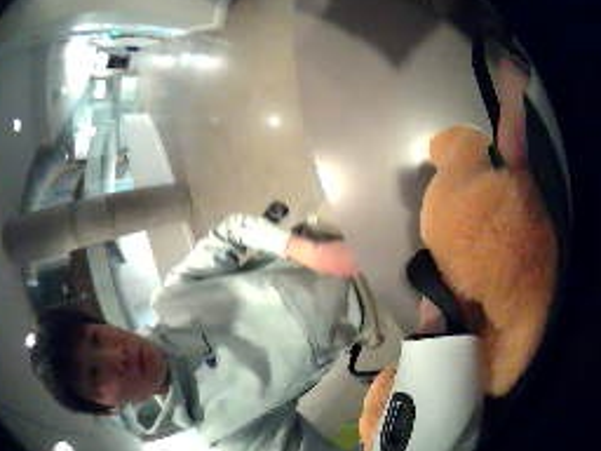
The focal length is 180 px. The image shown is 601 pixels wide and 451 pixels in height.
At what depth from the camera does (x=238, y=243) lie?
0.44m

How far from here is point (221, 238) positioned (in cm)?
44.3

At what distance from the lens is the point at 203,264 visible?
41.9cm

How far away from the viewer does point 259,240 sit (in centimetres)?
41.7

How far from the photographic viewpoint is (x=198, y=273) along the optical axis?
41.0 centimetres

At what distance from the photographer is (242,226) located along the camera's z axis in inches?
17.11

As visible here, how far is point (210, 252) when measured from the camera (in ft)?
1.41

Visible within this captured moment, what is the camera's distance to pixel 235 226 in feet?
1.44
